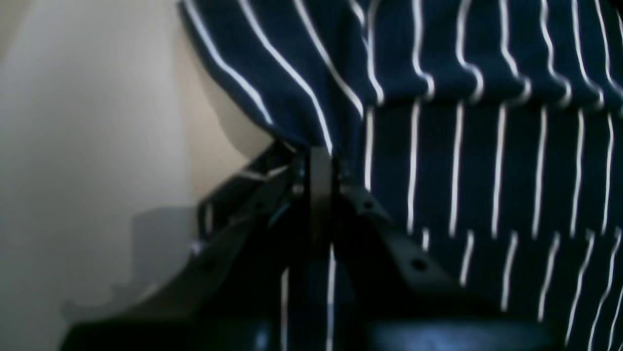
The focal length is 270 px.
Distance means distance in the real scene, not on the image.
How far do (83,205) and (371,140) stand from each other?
16.4 centimetres

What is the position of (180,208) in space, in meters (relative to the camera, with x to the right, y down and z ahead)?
(-0.076, 0.017, 0.148)

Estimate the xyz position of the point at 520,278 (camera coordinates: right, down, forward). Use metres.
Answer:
(0.125, 0.062, 0.161)

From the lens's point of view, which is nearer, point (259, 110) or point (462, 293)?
point (462, 293)

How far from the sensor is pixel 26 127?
0.461ft

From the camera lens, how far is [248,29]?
0.138 metres

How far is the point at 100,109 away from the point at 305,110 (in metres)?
0.112

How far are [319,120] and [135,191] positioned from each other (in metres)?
0.109

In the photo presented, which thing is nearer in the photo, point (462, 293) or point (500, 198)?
point (462, 293)

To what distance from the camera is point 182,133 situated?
0.479ft

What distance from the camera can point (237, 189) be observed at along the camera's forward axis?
0.476 ft

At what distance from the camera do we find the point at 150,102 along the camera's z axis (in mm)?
143

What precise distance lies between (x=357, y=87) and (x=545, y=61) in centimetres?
11.5

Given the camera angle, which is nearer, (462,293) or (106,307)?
(462,293)

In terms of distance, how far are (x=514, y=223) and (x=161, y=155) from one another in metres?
0.212

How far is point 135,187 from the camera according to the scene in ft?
0.478

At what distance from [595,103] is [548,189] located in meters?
0.060

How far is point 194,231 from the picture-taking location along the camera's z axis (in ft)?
0.488

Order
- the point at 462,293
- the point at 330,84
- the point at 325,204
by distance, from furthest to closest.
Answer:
the point at 330,84 > the point at 325,204 > the point at 462,293

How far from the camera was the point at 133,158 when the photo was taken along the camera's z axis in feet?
0.475

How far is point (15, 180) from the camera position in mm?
142

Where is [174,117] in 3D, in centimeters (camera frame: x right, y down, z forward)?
(-7.9, -3.3, 14.5)

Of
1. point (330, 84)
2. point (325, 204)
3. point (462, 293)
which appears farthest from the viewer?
point (330, 84)
